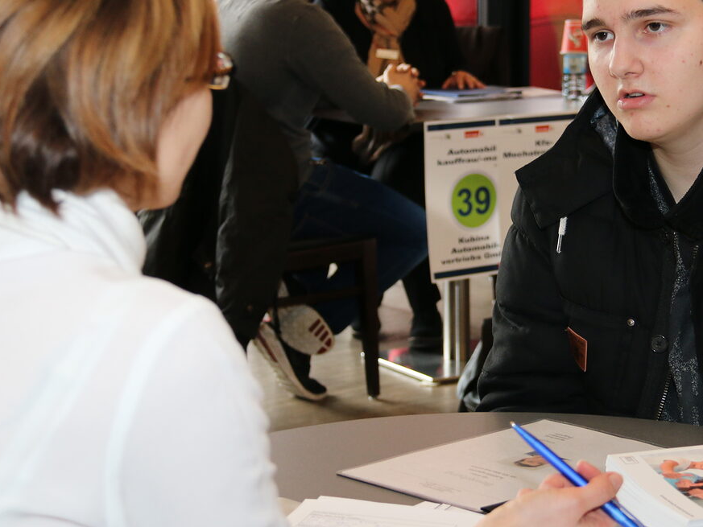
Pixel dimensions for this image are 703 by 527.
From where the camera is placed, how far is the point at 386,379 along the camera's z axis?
166 inches

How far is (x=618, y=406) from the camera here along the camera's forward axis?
5.60 ft

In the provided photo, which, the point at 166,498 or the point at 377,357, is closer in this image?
the point at 166,498

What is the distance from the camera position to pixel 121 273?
87 cm

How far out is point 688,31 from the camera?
1.74 metres

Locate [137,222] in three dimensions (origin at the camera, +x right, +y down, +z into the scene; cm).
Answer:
(-16, -3, 96)

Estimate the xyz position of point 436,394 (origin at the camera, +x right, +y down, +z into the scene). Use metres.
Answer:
(0.28, 0.42, 4.03)

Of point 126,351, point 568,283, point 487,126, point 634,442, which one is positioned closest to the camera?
point 126,351

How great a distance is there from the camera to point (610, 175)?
70.1 inches

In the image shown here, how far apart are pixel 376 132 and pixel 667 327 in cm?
291

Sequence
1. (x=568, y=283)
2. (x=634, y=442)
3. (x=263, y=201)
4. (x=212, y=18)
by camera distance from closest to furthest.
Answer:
(x=212, y=18) → (x=634, y=442) → (x=568, y=283) → (x=263, y=201)

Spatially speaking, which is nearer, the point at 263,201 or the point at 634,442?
the point at 634,442

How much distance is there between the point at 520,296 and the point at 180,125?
0.93 metres

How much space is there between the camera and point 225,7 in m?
3.99

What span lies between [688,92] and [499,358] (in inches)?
18.0

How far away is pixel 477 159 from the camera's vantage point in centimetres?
393

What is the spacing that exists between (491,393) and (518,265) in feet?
0.64

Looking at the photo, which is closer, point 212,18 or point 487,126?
point 212,18

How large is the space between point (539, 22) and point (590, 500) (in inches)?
220

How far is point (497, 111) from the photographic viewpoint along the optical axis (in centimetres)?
409

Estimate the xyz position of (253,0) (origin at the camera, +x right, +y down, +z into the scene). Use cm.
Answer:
(-31, -82, 389)

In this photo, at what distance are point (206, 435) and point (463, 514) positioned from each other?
1.72 feet

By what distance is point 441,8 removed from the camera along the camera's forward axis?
16.5 ft
